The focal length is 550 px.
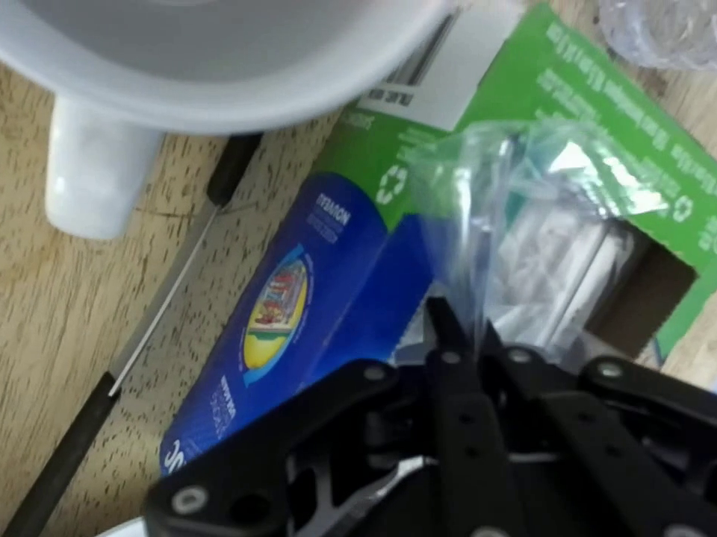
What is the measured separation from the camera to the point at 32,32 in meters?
0.079

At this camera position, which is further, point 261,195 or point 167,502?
point 261,195

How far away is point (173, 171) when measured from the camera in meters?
0.193

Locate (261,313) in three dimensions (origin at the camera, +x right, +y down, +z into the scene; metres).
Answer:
(-0.032, 0.015, 0.181)

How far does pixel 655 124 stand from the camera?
160 mm

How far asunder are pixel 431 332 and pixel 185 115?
8.9 centimetres

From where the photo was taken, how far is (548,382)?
11.7 cm

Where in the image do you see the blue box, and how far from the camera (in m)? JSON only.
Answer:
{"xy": [336, 297], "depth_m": 0.153}

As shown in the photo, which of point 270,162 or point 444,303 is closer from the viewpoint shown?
point 444,303

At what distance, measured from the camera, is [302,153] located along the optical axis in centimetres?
20.7

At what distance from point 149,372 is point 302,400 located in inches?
5.04

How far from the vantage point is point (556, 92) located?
144 mm

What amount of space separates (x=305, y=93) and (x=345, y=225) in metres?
0.073

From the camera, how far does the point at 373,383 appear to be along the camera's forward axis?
115mm

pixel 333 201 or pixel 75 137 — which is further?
pixel 333 201

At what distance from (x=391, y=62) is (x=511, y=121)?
6.1 cm

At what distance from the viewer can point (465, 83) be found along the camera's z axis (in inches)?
5.55

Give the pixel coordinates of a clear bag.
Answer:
(470,215)

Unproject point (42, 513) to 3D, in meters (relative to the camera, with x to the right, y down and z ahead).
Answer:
(-0.114, 0.088, 0.196)

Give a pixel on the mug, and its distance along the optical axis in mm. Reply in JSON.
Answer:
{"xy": [194, 112], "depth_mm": 88}
